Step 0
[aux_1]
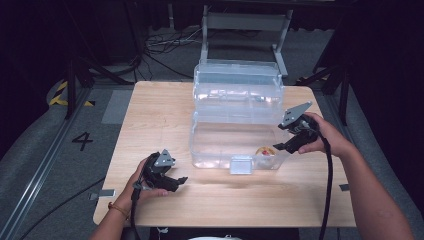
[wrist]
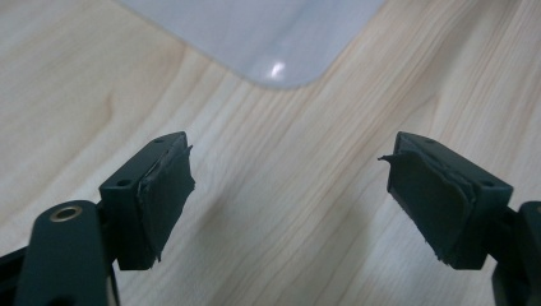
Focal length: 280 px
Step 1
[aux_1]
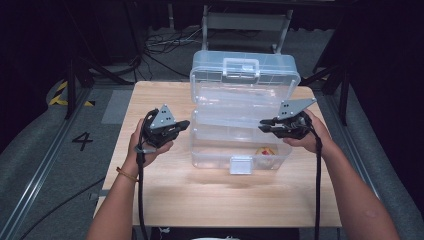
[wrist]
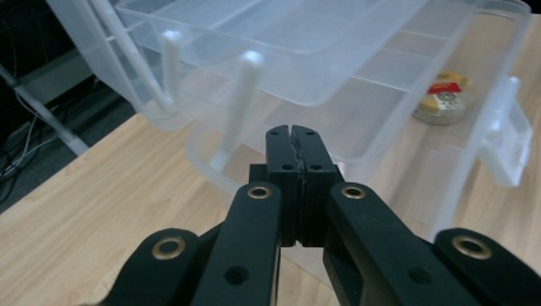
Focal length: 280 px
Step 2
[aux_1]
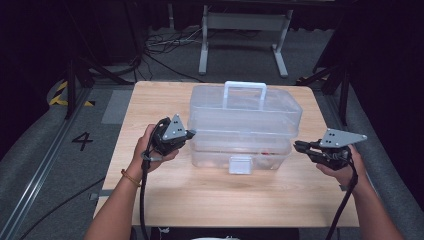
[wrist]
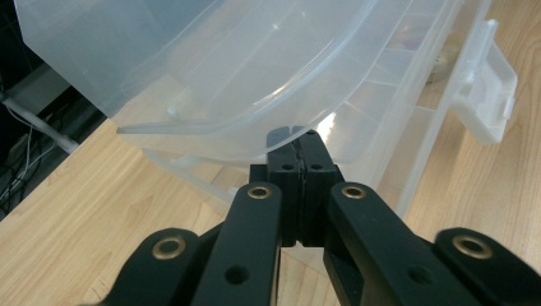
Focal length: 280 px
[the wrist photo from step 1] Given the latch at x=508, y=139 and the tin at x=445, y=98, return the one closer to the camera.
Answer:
The latch
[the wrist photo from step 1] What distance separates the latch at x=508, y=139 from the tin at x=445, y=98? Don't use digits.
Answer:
Ten centimetres
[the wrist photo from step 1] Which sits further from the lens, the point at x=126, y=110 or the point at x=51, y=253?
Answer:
The point at x=126, y=110
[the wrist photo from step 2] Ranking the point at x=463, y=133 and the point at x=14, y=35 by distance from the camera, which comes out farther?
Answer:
The point at x=14, y=35
